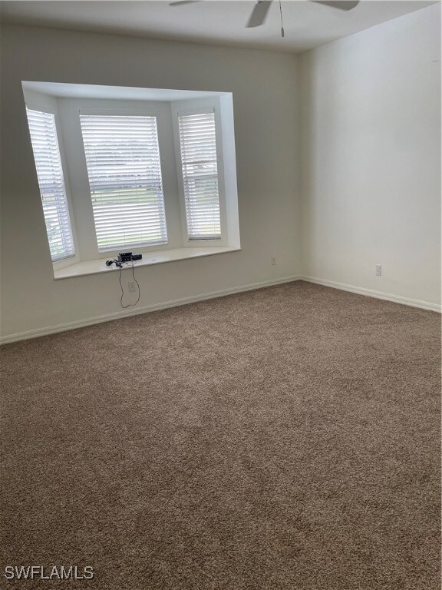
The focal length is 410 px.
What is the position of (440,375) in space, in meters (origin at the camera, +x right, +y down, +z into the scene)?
(1.48, 0.54, 2.75)

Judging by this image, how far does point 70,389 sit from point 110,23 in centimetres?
307

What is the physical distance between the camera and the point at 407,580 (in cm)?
141

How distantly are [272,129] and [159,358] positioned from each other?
3.14 metres

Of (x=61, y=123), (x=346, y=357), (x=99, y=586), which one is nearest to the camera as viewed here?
(x=99, y=586)

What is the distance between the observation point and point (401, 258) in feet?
13.8

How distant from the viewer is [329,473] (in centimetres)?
193

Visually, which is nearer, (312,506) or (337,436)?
(312,506)

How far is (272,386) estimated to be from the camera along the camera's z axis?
2.77 meters

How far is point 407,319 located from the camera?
381cm

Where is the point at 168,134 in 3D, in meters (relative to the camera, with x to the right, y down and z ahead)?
(-0.64, -1.96, 4.99)

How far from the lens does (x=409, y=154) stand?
392cm

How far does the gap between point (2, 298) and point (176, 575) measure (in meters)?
3.10

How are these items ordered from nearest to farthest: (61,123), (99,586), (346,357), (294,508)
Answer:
(99,586), (294,508), (346,357), (61,123)

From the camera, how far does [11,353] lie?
3.64 metres

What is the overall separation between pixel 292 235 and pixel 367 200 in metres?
1.16

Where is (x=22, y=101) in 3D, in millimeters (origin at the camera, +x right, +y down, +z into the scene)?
(-1737, -1690, 3588)

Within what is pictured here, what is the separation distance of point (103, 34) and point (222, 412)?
354 centimetres

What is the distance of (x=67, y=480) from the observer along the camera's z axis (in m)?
2.00

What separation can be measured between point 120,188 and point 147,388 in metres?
2.80

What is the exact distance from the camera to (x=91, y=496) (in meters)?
1.89

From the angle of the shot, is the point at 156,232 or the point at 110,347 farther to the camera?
the point at 156,232

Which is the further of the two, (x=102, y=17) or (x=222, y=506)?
(x=102, y=17)
